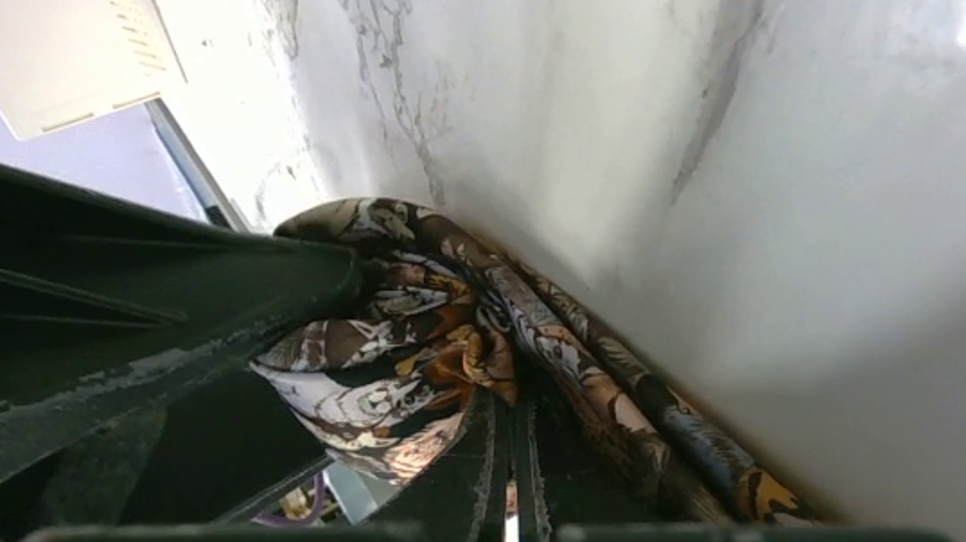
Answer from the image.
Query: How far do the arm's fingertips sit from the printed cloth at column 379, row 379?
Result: 0.030 m
